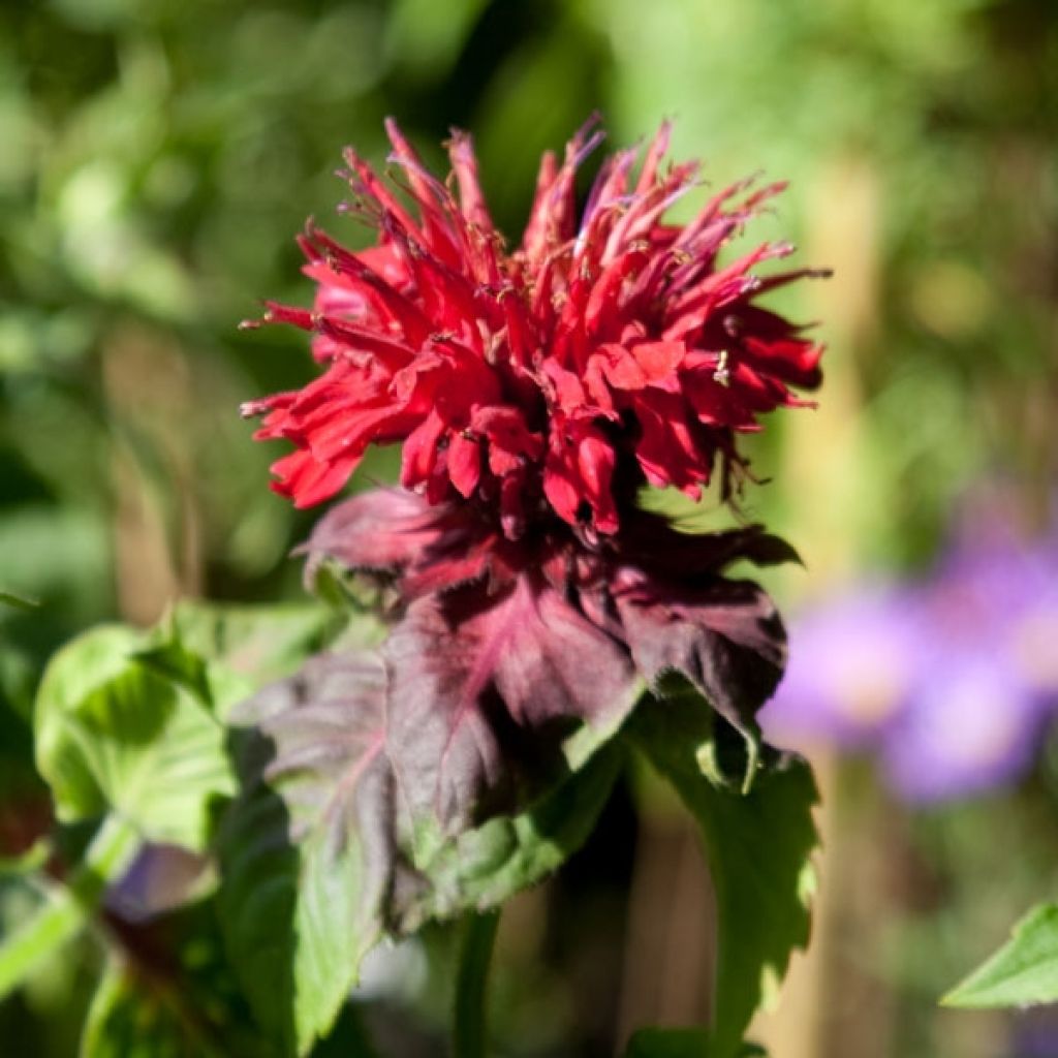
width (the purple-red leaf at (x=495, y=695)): 0.02 m
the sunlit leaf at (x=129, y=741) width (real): 0.02 m
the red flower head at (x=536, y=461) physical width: 0.05 m
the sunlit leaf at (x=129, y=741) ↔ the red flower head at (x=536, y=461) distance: 0.07 m
